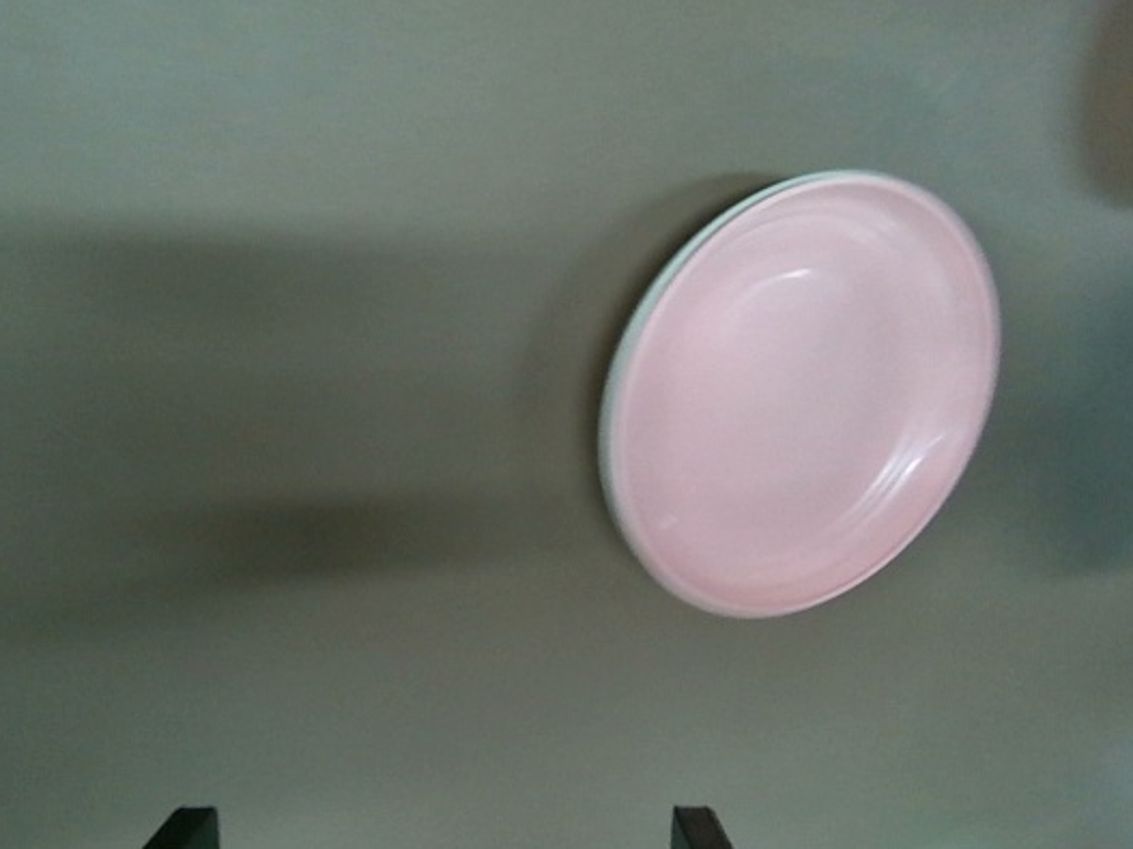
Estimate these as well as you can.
- Give your best guess for how wide the pink plate at column 796, row 405 is. [metres] Roughly is fine. Return JSON.
- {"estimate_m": 0.20}
- In this picture, how far from the camera is the pink plate at column 796, row 405 (metres)? Roughly is fine. Return JSON.
- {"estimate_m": 0.39}
